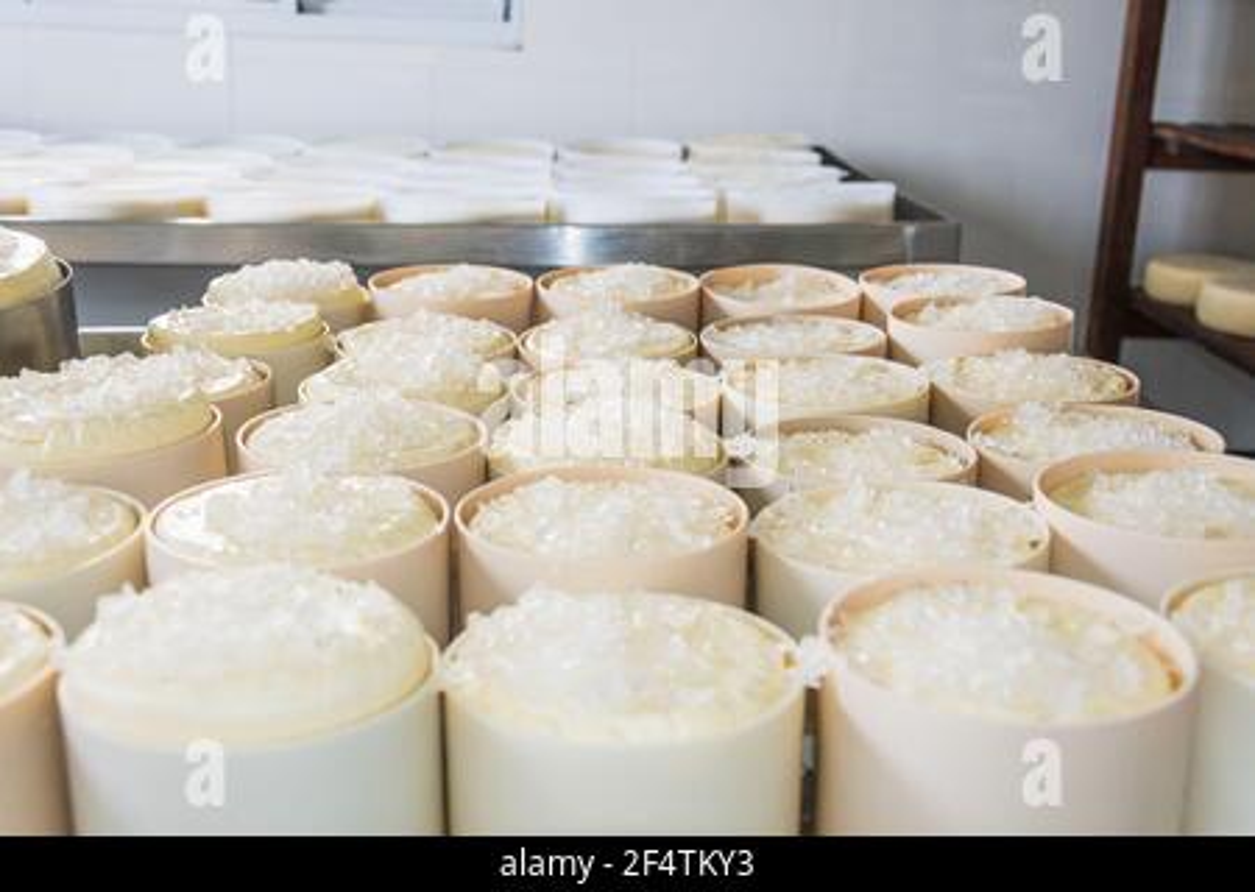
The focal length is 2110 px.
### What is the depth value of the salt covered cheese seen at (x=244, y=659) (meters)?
0.661 meters

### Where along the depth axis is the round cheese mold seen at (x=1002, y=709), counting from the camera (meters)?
0.666 meters

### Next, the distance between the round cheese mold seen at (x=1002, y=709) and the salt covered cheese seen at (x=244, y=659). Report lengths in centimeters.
23.9 centimeters

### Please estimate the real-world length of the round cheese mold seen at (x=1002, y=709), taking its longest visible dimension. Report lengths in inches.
4.7 inches

